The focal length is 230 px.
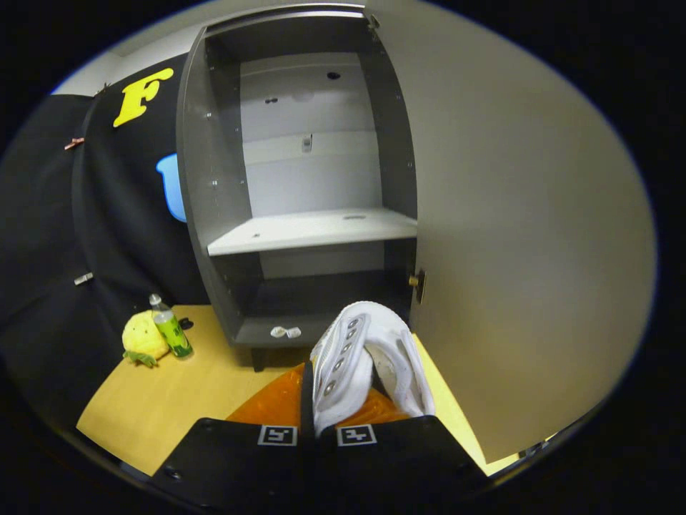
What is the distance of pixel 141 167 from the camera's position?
482mm

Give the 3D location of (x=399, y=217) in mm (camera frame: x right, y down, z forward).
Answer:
(110, -89, 435)

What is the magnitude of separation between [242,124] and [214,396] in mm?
723

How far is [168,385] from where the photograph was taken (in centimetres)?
33.1

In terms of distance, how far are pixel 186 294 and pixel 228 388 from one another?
0.429m

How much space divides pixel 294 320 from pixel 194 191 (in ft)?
1.042

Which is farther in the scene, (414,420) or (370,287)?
(370,287)

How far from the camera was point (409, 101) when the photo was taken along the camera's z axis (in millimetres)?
285

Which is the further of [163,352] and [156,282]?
[156,282]

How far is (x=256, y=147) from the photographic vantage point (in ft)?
1.640

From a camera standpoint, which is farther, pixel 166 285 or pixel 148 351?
pixel 166 285

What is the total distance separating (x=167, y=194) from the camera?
1.700 feet

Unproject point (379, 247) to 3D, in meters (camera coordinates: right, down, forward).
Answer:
(0.099, -0.031, 0.634)

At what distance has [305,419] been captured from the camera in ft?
0.237

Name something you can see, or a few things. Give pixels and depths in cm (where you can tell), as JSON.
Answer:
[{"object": "yellow plush toy", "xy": [141, 337], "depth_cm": 37.5}, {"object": "grey shoe cabinet", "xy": [214, 214], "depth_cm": 34.6}, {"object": "pale shelf", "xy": [314, 230], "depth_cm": 36.6}, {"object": "orange sheet", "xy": [271, 404], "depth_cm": 8.3}, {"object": "white shoe", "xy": [366, 361]}, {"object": "green bottle", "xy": [171, 335], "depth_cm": 39.7}]

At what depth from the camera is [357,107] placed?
0.486 m

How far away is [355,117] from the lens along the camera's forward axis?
0.498 metres

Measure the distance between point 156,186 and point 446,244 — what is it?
77.4cm
